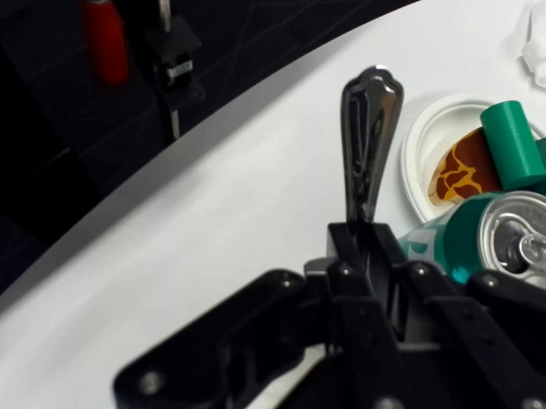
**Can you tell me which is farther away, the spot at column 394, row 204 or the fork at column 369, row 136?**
the spot at column 394, row 204

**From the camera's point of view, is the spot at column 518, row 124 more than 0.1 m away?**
yes

